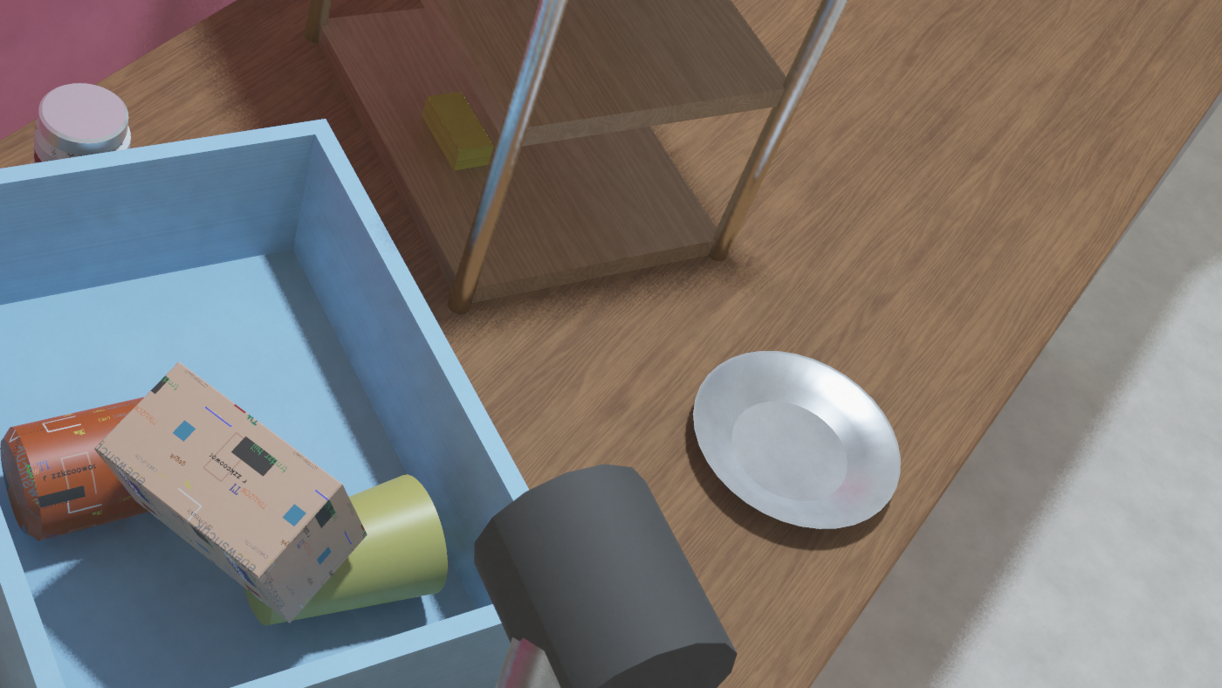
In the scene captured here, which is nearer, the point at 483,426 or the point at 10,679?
the point at 10,679

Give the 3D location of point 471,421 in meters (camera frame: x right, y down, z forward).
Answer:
(-0.085, 0.047, 1.041)

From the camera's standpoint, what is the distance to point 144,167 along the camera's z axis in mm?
1108

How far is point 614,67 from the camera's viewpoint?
1.197 metres

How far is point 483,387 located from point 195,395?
29.2 cm

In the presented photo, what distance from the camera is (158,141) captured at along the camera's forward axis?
128.4cm

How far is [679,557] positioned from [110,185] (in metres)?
0.607

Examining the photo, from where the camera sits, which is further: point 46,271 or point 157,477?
point 46,271

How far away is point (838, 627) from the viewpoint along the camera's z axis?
1167 millimetres

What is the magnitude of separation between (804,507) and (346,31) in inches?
21.38

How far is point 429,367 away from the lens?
1078 mm

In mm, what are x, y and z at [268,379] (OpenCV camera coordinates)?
(-234, 24, 1166)

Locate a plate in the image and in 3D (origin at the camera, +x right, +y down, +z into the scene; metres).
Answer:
[797, 439], at (0.138, 0.071, 1.260)

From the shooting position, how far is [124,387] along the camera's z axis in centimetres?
113.0

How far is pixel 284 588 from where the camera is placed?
0.947 metres

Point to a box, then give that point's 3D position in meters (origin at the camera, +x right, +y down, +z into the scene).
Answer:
(234,491), at (-0.206, 0.081, 0.934)

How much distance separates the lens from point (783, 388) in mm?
1283

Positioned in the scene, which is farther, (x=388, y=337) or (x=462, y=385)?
(x=388, y=337)

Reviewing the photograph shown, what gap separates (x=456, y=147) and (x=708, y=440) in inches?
11.96
